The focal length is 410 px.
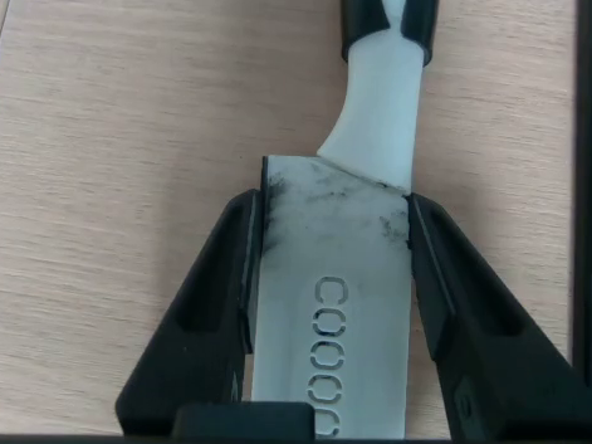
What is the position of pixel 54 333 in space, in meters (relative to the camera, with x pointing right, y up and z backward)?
(-0.093, -0.043, -0.160)

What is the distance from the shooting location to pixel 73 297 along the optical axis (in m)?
0.16

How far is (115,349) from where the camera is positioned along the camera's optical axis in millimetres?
160

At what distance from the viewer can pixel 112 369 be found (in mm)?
158

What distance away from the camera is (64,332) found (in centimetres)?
16.1

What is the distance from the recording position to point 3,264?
0.16 m

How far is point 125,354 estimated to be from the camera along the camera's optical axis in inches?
6.31

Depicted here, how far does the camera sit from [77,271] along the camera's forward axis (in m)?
0.16

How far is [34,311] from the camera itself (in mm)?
161

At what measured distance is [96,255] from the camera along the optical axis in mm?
165
